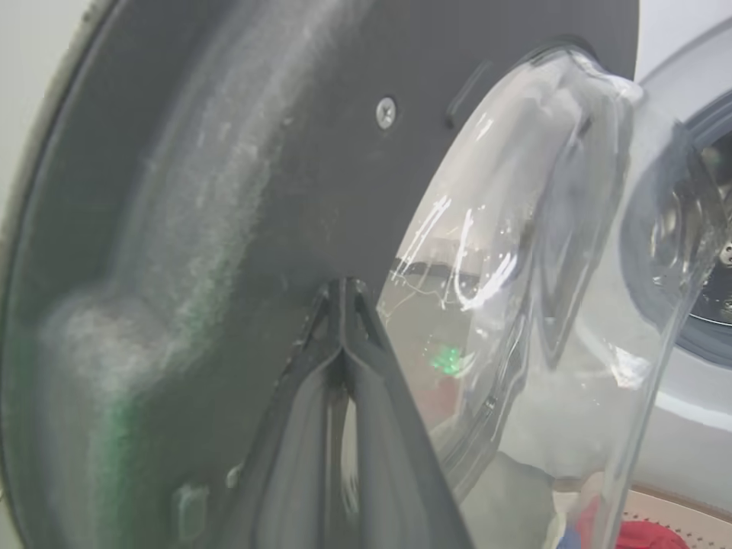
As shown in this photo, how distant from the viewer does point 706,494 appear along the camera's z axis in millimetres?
509

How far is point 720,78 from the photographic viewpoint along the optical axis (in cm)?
33.6

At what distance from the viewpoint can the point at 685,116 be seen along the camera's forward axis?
0.361 m

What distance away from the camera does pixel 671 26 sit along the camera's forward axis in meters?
0.319

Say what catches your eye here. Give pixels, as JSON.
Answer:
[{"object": "bowl", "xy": [544, 268]}]

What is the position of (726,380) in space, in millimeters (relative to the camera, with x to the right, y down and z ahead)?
(437, 130, 447)

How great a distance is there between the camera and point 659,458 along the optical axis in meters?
0.514

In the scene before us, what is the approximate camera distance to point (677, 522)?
0.475 meters

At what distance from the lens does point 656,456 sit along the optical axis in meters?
0.515

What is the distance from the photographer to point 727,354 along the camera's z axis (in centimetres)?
43.9
